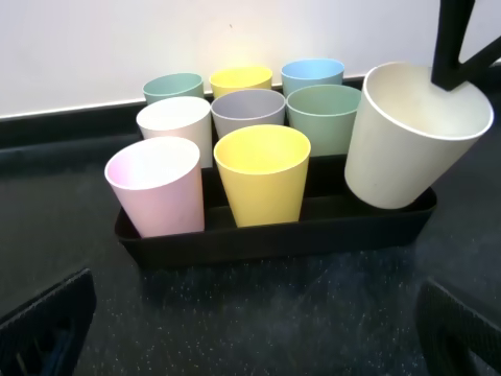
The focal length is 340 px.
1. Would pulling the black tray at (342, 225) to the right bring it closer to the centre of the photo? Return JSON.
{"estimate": "no"}
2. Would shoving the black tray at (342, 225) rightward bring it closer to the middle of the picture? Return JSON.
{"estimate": "no"}
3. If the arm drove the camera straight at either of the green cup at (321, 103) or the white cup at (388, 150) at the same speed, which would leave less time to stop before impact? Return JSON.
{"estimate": "the white cup"}
